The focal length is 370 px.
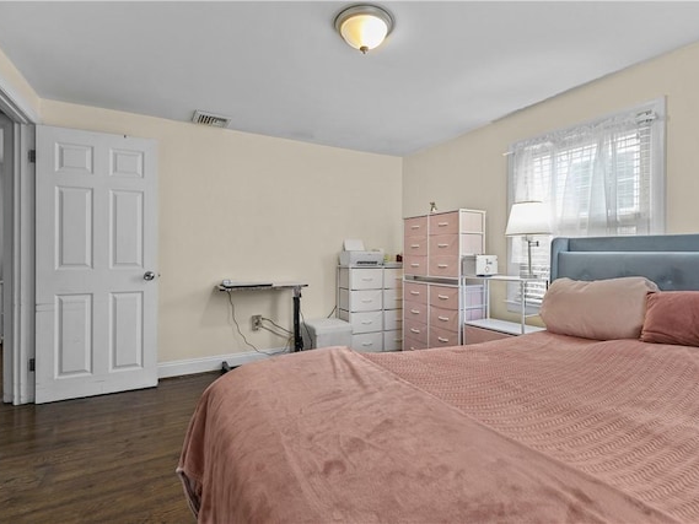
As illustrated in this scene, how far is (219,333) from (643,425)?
3463 mm

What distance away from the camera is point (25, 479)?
1930mm

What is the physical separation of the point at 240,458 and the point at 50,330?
2.86m

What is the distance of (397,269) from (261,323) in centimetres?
164

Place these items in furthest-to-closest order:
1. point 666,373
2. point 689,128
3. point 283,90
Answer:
1. point 283,90
2. point 689,128
3. point 666,373

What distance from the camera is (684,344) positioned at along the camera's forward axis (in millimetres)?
1597

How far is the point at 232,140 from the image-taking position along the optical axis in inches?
149

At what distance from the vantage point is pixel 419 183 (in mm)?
4465

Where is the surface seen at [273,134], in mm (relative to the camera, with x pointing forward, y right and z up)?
(3890, -792, 1338)

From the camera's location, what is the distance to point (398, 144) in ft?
13.7

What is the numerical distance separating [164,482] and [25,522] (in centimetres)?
53

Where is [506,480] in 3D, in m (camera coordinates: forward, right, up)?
(0.74, 0.32, -0.45)

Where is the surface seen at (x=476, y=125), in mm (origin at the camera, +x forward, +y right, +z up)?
(3549, 1232, 1324)

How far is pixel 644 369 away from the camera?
1428 millimetres

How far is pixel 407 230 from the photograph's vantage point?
13.2 ft

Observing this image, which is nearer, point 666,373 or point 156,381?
point 666,373

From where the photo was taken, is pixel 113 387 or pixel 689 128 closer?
pixel 689 128

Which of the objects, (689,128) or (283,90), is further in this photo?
(283,90)

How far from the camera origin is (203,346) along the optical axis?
12.1 feet

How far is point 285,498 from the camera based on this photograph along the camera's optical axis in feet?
2.40

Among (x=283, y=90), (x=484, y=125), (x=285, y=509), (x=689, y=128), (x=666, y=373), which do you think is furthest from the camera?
(x=484, y=125)

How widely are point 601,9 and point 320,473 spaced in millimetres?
2458

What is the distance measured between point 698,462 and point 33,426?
3423 mm
